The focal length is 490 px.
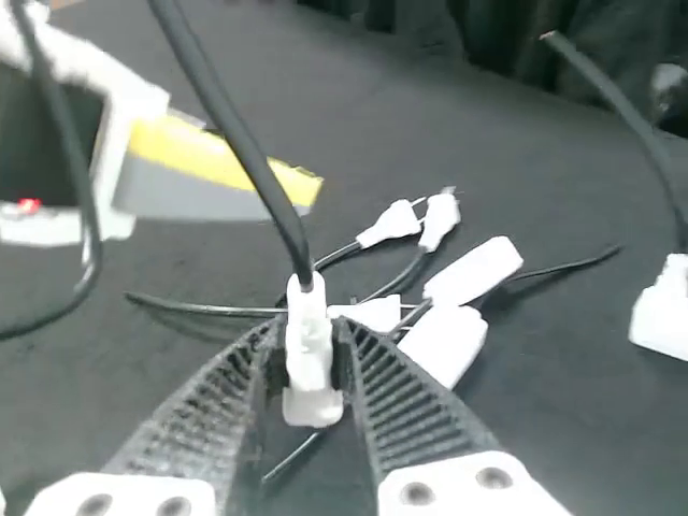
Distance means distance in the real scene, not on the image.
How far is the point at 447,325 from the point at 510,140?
198 millimetres

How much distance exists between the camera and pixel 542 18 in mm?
421

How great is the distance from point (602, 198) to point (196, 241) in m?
0.27

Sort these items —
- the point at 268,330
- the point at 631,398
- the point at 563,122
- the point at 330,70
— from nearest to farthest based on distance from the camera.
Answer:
the point at 268,330 → the point at 631,398 → the point at 563,122 → the point at 330,70

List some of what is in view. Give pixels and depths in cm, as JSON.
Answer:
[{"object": "white plug", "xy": [309, 360], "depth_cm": 11.6}, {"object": "outlet block", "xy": [445, 339], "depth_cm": 23.6}]

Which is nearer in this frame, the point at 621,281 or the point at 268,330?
the point at 268,330

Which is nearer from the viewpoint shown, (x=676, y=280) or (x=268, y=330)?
(x=268, y=330)

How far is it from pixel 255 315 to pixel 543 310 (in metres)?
0.16

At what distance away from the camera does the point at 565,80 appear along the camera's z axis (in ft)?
1.40

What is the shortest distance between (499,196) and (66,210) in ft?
0.89

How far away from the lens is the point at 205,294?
0.28 m

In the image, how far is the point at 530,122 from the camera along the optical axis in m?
0.39

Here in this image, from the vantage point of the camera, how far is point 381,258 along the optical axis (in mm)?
299

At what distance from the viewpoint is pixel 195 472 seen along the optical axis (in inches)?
3.10

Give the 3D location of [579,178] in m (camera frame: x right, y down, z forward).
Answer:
(0.172, -0.051, 0.348)

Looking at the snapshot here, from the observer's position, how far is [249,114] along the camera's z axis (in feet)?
1.30

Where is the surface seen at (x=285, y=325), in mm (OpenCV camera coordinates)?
(-13, 18, 121)

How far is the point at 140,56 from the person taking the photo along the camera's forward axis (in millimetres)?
455
